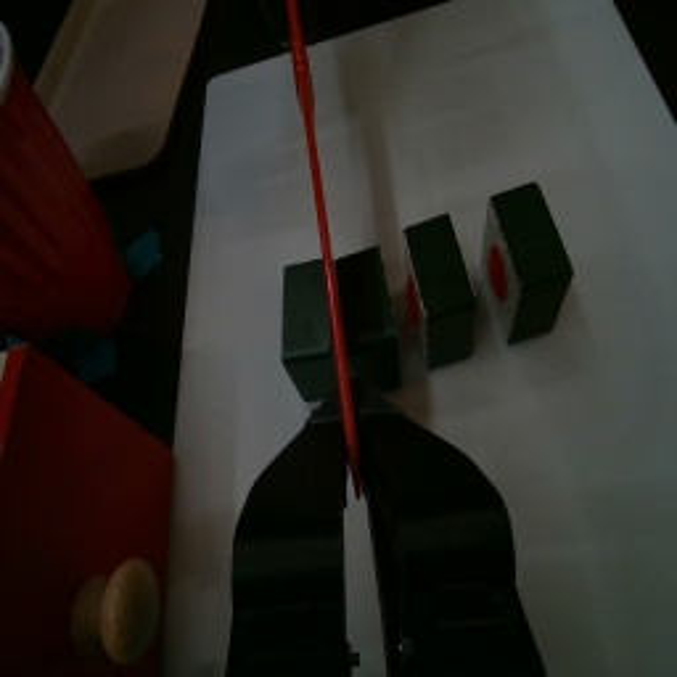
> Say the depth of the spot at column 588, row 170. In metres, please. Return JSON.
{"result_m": 0.214}
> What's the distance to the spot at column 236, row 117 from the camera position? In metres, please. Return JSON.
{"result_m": 0.301}
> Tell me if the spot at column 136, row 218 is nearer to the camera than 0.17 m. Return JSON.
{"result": false}
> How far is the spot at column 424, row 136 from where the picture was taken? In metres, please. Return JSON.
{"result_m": 0.250}
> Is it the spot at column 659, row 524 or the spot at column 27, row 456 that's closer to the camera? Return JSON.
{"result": "spot at column 27, row 456"}
